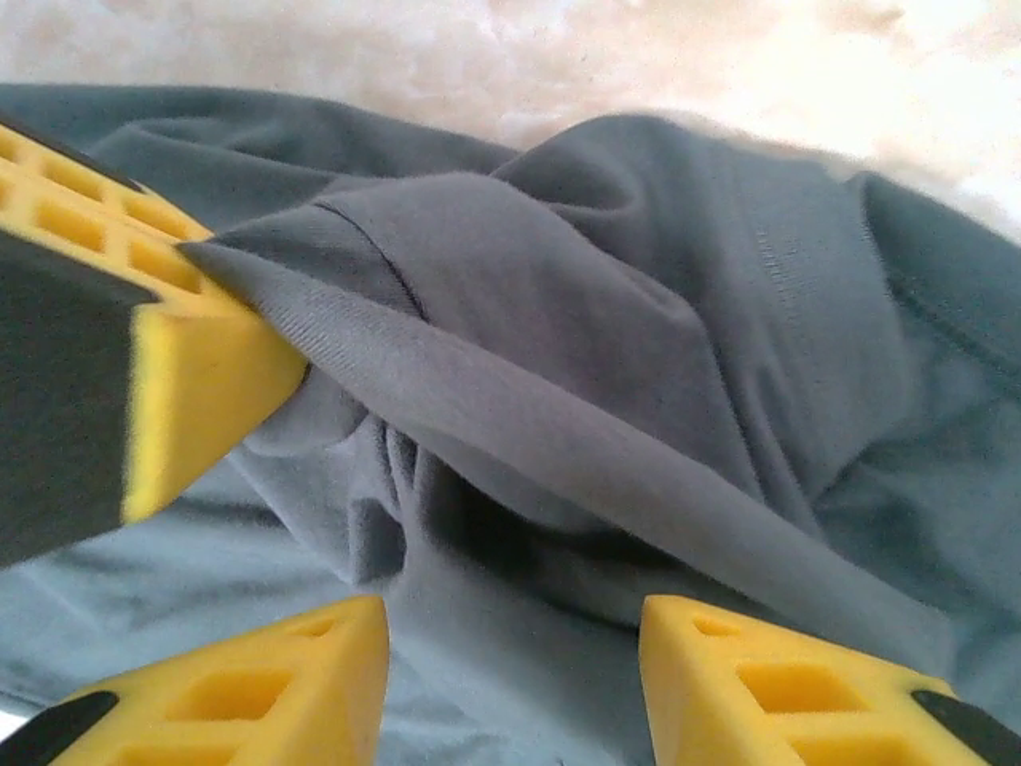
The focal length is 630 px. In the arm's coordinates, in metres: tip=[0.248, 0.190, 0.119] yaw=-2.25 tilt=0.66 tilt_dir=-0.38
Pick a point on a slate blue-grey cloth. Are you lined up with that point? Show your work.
Slate blue-grey cloth: at (632, 358)
Spot straight below the gripper: (557, 590)
Gap right in the picture ≈ 0.017 m
Gap up in the picture ≈ 0.051 m
Picture right, in the arm's axes = (cos(yaw), sin(yaw)) = (cos(-2.25), sin(-2.25)) = (-0.628, -0.778)
Picture up, in the arm's axes = (-sin(yaw), cos(yaw)) = (0.778, -0.628)
Move = gap right × picture right + gap up × picture up = 0.017 × (-0.628, -0.778) + 0.051 × (0.778, -0.628) = (0.029, -0.045) m
New position = tip + move = (0.248, 0.190) + (0.029, -0.045) = (0.277, 0.145) m
Length of the move = √(0.029² + (-0.045)²) = 0.054 m
Lined up (within 0.02 m)? 0.054 ≥ 0.02, so no
